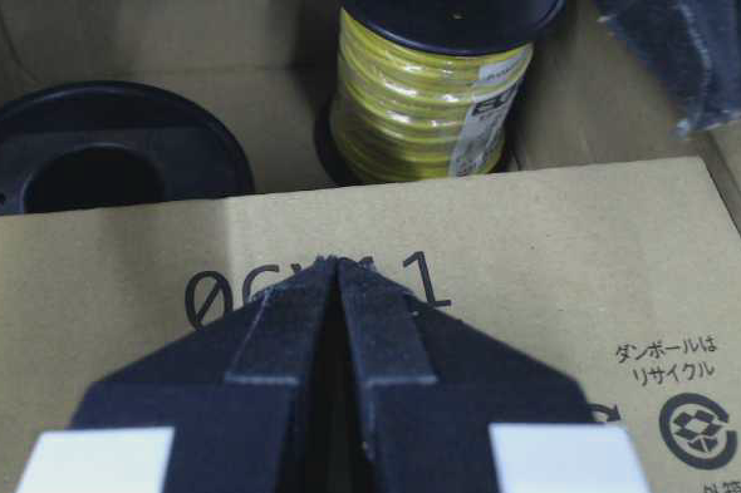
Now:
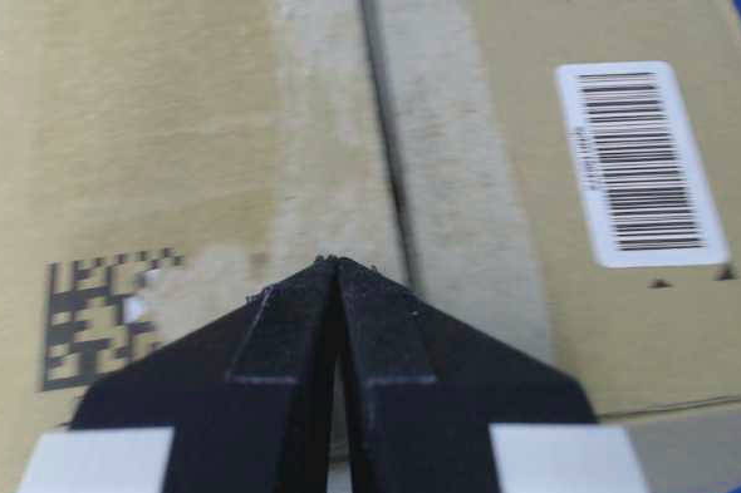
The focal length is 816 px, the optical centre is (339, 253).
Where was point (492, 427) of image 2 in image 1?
on the gripper
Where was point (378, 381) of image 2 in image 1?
on the gripper
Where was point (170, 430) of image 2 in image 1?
on the gripper
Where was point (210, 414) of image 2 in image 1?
on the gripper
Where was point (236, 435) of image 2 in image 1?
on the gripper
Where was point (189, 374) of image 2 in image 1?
on the gripper
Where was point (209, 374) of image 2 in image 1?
on the gripper
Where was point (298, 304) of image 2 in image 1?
on the gripper
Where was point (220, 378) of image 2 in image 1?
on the gripper
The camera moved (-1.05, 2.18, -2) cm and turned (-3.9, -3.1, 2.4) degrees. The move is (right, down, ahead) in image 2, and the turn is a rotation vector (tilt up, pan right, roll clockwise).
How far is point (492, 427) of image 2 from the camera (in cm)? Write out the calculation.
In image 1: it moves with the camera, so can't triangulate
Estimated depth ≈ 8.5 cm
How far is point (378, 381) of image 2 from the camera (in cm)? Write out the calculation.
In image 1: it moves with the camera, so can't triangulate
Estimated depth ≈ 9.0 cm
